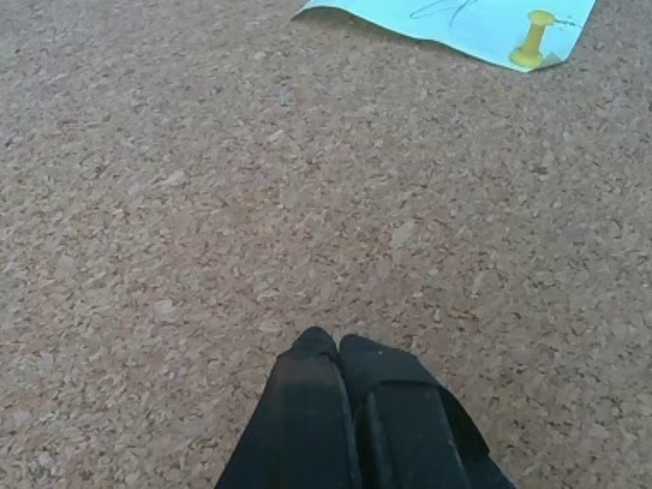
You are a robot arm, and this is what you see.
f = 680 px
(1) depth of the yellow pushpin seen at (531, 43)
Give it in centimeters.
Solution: 17.8
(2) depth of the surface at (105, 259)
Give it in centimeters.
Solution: 12.5
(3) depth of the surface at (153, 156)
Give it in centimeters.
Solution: 14.8
